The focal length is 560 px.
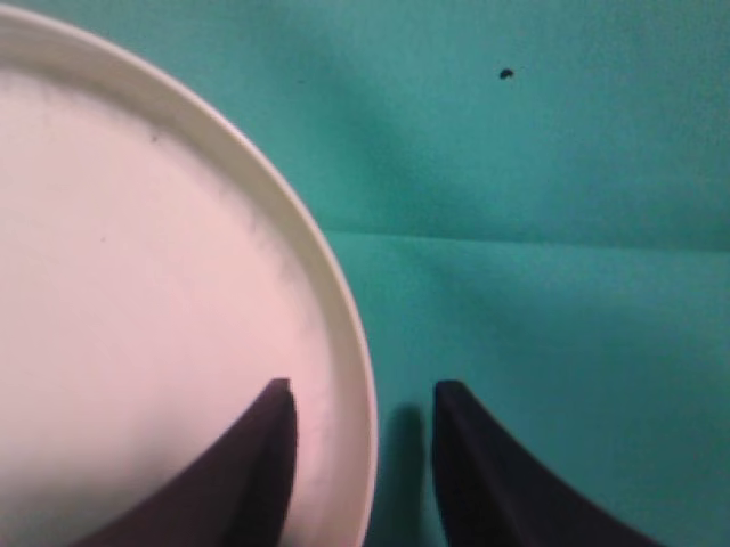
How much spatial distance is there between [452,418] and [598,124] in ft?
0.399

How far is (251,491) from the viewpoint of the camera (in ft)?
0.250

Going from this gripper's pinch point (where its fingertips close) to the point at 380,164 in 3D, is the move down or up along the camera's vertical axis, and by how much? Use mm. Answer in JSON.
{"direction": "up", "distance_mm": 52}

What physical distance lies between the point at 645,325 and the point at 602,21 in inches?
3.80

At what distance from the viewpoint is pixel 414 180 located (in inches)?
6.69

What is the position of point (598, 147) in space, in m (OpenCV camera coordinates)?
(0.072, -0.033, 0.176)

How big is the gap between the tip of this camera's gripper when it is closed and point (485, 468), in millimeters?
47

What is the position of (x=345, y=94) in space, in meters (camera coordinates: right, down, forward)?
(-0.007, -0.047, 0.166)

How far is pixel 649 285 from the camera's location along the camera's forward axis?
0.181 metres

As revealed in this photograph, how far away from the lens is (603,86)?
0.574 feet

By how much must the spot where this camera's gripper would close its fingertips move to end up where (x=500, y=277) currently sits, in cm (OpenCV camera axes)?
(4.2, -1.8, 5.3)

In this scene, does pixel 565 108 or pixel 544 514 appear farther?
pixel 565 108

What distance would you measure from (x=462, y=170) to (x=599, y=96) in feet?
0.161

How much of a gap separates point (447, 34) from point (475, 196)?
4.9 cm

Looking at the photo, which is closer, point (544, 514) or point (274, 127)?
point (544, 514)

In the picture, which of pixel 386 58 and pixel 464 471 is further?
pixel 386 58

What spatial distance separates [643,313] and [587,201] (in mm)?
41

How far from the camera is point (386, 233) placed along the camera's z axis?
16.9 centimetres

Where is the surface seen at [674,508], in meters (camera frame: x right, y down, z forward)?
(0.102, 0.085, 0.187)

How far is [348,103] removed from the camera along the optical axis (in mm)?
166

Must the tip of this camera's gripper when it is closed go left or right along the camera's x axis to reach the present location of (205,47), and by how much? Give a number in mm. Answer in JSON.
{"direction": "left", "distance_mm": 45}

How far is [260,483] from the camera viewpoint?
0.081m

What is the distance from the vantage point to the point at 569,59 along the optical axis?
17.3 centimetres

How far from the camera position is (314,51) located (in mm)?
164

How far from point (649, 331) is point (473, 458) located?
12.6 centimetres
